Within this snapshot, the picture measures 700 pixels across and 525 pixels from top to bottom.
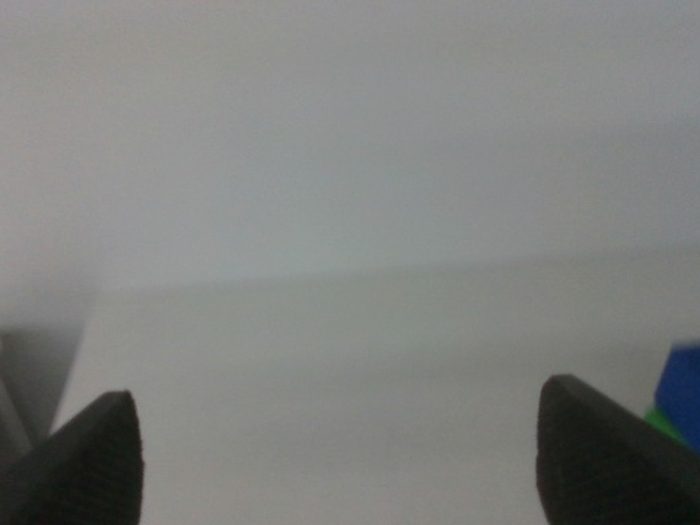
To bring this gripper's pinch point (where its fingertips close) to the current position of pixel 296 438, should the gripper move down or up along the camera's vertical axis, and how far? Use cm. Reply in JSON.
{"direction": "down", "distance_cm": 12.0}

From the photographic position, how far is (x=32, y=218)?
0.666 metres

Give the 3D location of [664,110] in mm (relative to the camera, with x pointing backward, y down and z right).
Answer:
(-657, -149, 306)

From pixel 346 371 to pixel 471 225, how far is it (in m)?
0.219

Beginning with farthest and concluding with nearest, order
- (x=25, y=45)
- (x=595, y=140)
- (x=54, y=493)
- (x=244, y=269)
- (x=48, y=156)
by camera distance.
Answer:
(x=244, y=269) > (x=595, y=140) > (x=48, y=156) > (x=25, y=45) > (x=54, y=493)

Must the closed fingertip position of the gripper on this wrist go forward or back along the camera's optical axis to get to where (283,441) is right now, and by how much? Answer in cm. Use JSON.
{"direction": "forward", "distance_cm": 43.7}

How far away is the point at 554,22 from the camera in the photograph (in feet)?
1.966

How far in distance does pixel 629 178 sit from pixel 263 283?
1.331 feet

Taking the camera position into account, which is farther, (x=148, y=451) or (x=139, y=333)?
(x=139, y=333)

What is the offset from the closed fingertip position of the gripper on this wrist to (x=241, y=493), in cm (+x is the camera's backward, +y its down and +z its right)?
(-39.6, 15.2, -8.5)

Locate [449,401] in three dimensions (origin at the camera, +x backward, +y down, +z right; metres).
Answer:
(-0.581, 0.122, 0.087)

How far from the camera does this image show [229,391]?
0.605m

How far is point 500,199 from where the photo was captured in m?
0.701

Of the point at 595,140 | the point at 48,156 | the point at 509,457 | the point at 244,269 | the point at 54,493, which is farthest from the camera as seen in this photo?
the point at 244,269

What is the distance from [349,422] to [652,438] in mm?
491

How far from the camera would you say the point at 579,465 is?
4.01 inches

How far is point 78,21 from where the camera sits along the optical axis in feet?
1.849

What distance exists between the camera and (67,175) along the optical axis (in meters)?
0.643

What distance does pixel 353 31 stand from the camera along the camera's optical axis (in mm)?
588

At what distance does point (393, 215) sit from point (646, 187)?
268 mm

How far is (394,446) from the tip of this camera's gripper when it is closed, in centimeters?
44.4

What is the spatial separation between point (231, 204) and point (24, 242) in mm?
221

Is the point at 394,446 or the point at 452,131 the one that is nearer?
the point at 394,446

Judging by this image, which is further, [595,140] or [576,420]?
[595,140]

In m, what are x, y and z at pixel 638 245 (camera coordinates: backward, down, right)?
(-0.753, -0.019, 0.322)

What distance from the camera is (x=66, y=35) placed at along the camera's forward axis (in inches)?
22.42

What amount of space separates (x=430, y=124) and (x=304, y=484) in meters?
0.354
